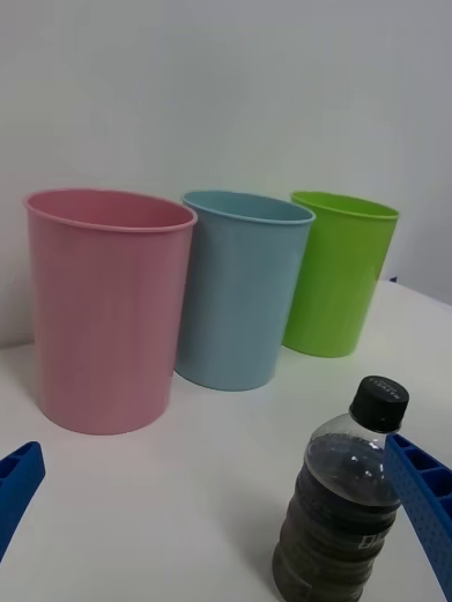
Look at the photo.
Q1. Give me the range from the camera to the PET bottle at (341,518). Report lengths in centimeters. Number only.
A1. 27.9

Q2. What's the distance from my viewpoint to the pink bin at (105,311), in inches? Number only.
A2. 16.2

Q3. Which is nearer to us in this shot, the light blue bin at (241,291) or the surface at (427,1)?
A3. light blue bin at (241,291)

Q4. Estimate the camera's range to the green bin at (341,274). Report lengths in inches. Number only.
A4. 25.4

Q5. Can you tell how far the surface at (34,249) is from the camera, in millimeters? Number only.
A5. 410

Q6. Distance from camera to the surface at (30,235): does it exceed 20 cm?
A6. yes

